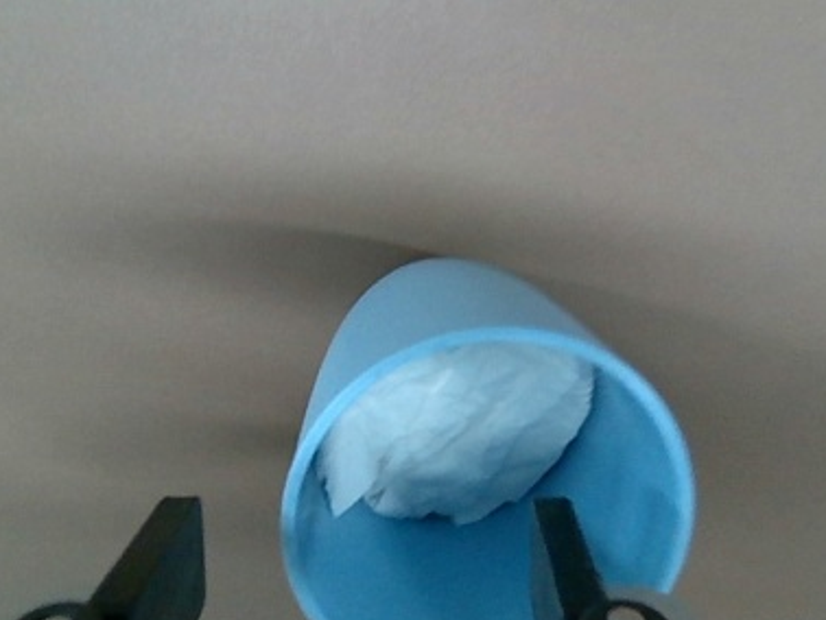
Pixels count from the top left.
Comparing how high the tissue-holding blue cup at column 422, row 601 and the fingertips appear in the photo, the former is lower.
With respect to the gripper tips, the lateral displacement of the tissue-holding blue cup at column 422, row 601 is 11 mm to the right.
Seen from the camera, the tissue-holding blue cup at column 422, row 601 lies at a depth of 188 mm.
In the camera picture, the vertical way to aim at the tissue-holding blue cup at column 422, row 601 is down.
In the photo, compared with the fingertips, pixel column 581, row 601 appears lower.
